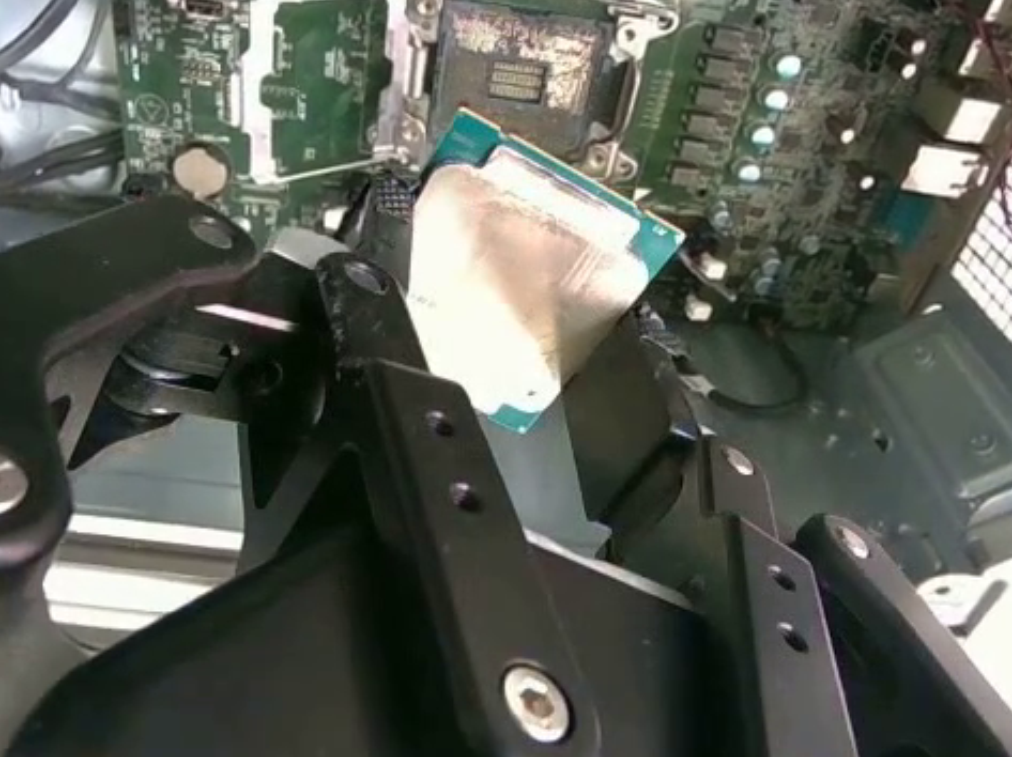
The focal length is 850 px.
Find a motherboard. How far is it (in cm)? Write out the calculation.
Position in the image: (698, 11)
Opposite edges: (120, 76), (966, 76)
Size in the image = 966 - 120 = 846 px
Actual size ~ 29.6 cm
Distance from the camera = focal length * actual size / size in the image = 850 * 29.6 / 846 = 29.7 cm
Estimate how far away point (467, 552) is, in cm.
7.2
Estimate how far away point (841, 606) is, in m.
0.103
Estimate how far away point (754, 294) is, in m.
0.354
